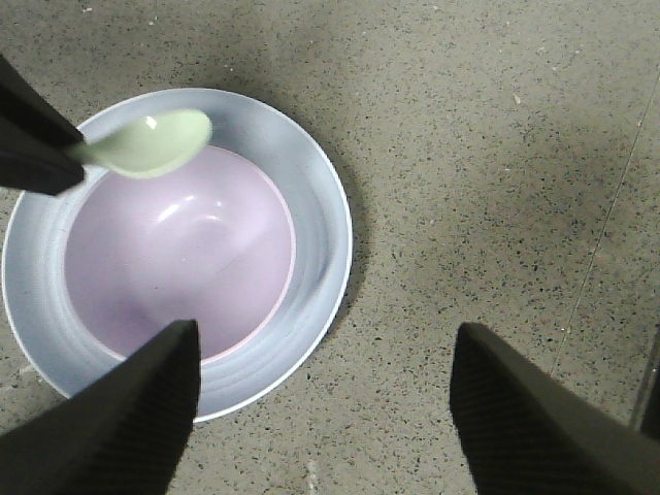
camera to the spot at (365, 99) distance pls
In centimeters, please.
Depth: 40.6 cm.
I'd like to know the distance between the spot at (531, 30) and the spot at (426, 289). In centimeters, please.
~24.3 cm
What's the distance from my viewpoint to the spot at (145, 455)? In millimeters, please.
I'd say 86 mm.
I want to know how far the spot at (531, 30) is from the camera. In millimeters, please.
About 430 mm.
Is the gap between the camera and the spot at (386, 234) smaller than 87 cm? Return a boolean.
true
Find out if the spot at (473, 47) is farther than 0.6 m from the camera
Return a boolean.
false
